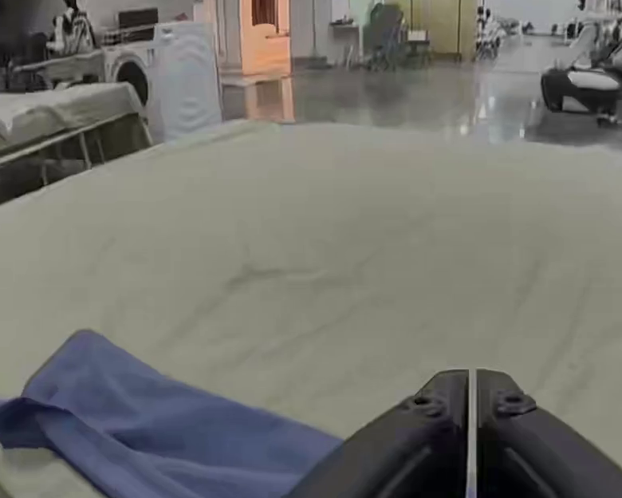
(1) Along the viewing direction, how far away is pixel x=600, y=227? Measure in mm. Tell me briefly.
Solution: Close to 567 mm.
(2) Along the viewing direction, how far away is the shirt at pixel x=172, y=437? Measure in mm. Tell me briefly.
Solution: 345 mm.
(3) Please tell me the depth of pixel x=312, y=46 as seen from the camera. Measure in mm. Tell me briefly.
Solution: Close to 7067 mm.
(4) Tell me how far into the scene pixel x=144, y=302 sits, measured from the camera. Measure in mm. Answer in a sentence.
Solution: I'd estimate 547 mm.
